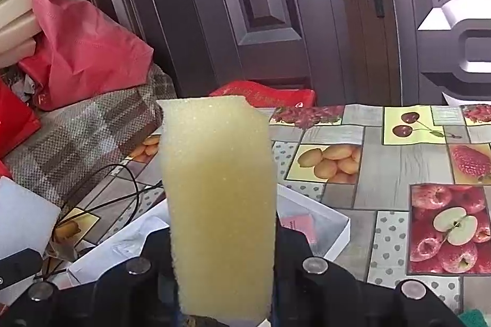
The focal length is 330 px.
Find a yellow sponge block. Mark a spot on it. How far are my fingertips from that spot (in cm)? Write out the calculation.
Where the fingertips would meet: pixel (228, 208), depth ≈ 12.9 cm
Yellow sponge block: pixel (219, 210), depth ≈ 7.3 cm
Forward = object depth - fingertip depth = 7.3 - 12.9 = -5.6 cm
Right of the fingertips ≈ -0.2 cm
Down from the fingertips ≈ -1.6 cm
Straight-line distance = √(forward² + right² + down²) = √((-5.6)² + (-0.2)² + (-1.6)²) = 5.8 cm
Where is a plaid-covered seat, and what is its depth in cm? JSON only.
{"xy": [81, 141], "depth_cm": 71.1}
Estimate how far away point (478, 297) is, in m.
0.241
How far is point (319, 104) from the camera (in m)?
0.973
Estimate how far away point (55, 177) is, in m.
0.655
